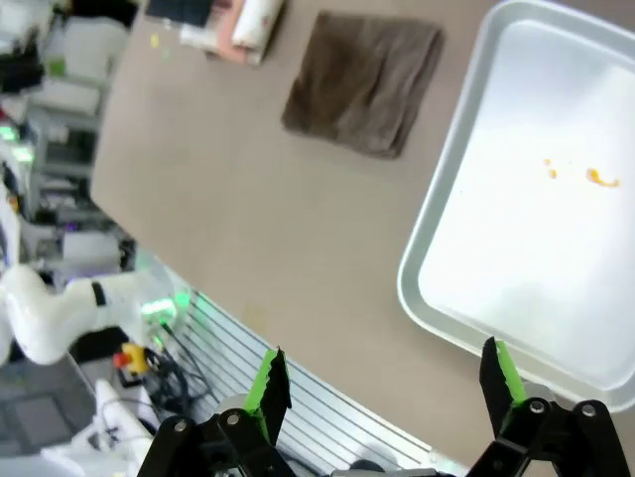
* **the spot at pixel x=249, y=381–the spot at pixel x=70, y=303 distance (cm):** 38.7
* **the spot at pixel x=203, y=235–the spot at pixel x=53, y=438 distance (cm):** 310.4
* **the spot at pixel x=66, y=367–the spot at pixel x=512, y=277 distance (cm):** 379.2
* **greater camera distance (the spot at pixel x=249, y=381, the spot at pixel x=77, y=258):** spot at pixel x=77, y=258
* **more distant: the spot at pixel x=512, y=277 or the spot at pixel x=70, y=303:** spot at pixel x=70, y=303
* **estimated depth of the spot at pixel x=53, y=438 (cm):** 220.4
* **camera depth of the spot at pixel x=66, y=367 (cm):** 284.3
